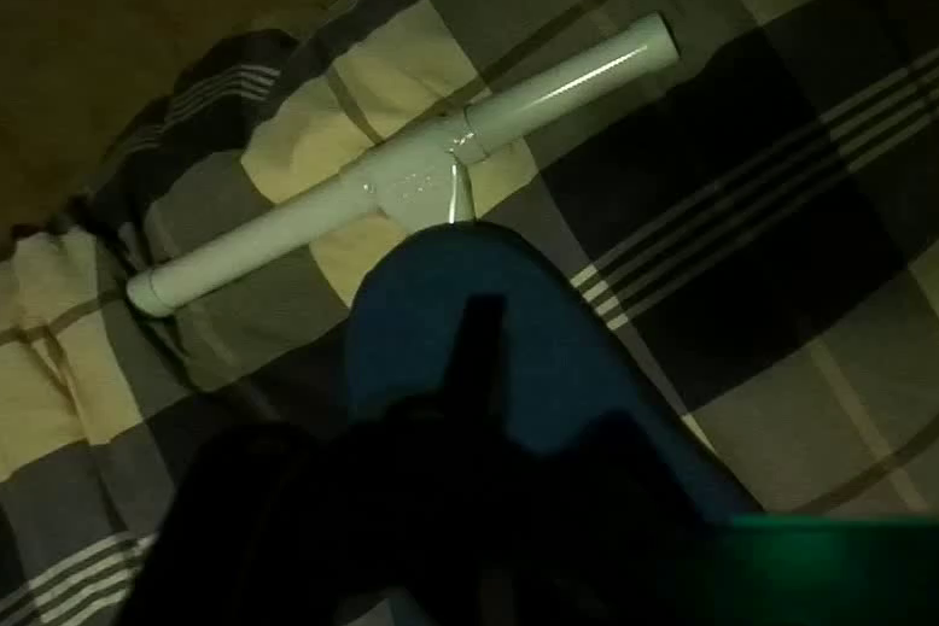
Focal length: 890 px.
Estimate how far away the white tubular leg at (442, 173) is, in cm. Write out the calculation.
Actual size ≈ 34.3 cm
Edges: (149, 313), (675, 62)
Size in pixels = √((675 − 149)² + (313 − 62)²) = 583 px
Distance from the camera = focal length × actual size ÷ size in pixels = 890 × 34.3 ÷ 583 = 52.4 cm
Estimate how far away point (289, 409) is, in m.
0.497
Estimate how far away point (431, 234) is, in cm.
47.7
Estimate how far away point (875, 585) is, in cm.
8.6
